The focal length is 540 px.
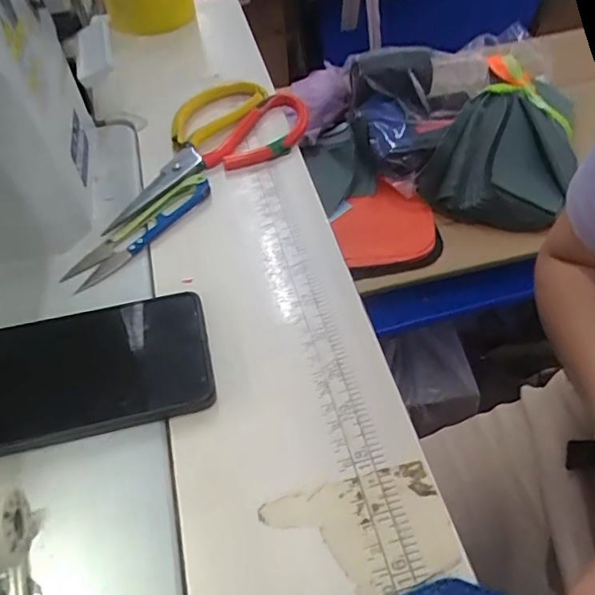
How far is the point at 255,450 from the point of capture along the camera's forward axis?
0.896ft

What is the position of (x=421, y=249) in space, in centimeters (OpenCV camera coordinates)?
(15.1, -5.8, 65.9)

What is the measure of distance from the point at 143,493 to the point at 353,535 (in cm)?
10.4

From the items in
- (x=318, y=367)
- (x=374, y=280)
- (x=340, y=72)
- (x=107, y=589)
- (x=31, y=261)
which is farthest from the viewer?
(x=340, y=72)

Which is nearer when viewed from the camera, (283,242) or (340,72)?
(283,242)

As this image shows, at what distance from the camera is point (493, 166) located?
2.249ft

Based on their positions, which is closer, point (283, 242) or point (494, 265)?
point (283, 242)

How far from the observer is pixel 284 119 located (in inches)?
18.86

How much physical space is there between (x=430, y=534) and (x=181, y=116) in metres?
0.366

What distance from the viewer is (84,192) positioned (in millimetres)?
377

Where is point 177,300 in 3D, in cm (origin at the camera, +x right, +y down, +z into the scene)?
(-7.1, 0.2, 32.1)

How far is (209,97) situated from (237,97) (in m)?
0.031

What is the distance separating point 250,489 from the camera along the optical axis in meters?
0.261

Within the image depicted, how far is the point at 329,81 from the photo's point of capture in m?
0.822

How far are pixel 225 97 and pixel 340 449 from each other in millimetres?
333

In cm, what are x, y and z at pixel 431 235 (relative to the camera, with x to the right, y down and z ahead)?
(16.8, -7.8, 67.6)

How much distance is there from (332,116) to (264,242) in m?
0.518

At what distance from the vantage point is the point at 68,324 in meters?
0.320

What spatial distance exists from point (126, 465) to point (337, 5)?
4.950ft

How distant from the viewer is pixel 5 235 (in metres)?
0.347

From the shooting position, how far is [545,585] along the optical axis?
0.406 metres

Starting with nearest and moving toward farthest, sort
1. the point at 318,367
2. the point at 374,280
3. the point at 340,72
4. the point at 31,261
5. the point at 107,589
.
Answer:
the point at 107,589 < the point at 318,367 < the point at 31,261 < the point at 374,280 < the point at 340,72
